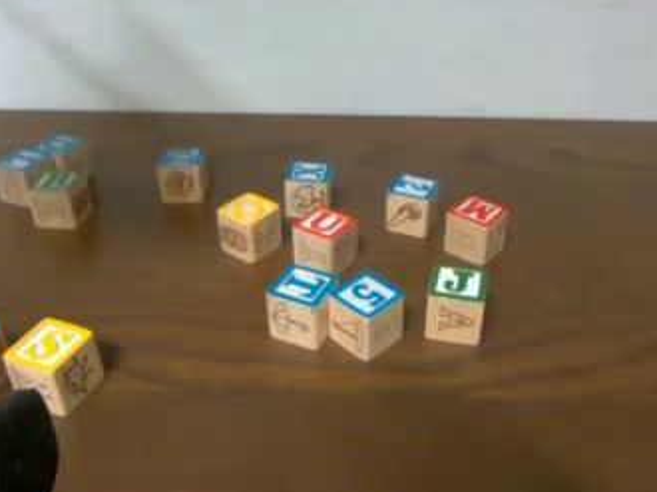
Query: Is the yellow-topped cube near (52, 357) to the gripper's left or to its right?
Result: left
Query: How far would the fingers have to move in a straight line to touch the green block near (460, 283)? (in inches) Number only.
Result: 10.3
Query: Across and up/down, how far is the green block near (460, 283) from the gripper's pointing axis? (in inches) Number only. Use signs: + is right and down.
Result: 1.9, 4.4
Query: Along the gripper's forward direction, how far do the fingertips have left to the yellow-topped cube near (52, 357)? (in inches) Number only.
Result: 6.8
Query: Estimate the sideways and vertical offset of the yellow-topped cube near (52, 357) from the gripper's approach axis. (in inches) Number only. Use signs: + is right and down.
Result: -5.8, 4.6
